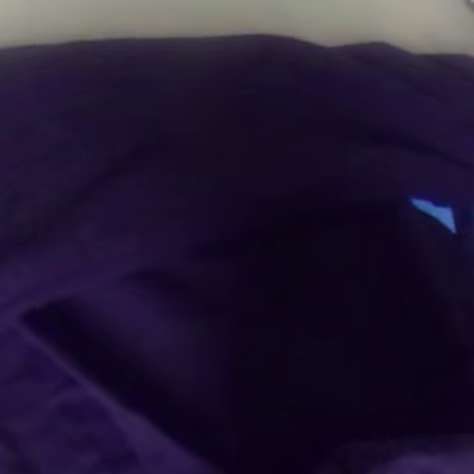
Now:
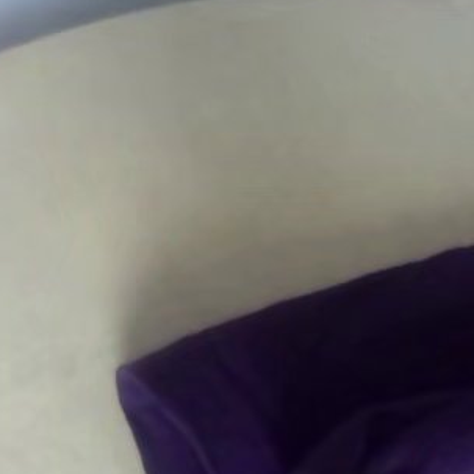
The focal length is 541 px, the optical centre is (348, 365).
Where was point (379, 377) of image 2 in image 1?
[11, 88]
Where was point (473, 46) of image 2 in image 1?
out of view
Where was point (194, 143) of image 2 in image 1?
out of view
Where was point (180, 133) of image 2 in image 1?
out of view
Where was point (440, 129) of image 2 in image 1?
out of view
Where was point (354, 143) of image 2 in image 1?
out of view
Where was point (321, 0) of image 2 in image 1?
out of view
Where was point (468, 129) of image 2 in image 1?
out of view
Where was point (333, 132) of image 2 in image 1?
out of view
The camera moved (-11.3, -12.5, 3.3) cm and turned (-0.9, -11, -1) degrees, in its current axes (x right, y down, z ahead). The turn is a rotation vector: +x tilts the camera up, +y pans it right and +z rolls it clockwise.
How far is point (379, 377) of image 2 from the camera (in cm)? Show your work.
Same point in image 1: (11, 88)
Lens distortion: too large to triangulate
Depth by eye: about 16.1 cm
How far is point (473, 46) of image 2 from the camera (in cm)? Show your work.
Same point in image 1: out of view, so can't triangulate
Depth by eye: about 29.1 cm
